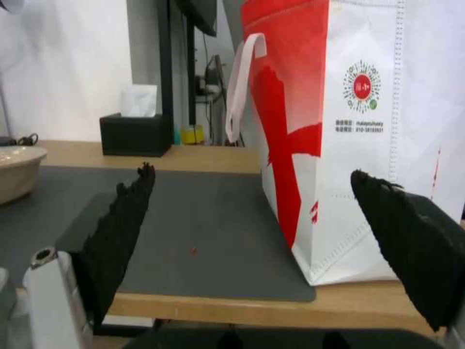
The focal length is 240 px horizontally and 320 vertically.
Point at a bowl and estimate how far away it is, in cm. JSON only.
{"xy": [17, 167], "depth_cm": 46.8}
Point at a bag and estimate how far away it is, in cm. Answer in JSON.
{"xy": [363, 145], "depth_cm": 28.6}
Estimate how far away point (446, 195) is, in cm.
30.2
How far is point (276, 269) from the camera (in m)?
0.357
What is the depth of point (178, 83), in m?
1.311
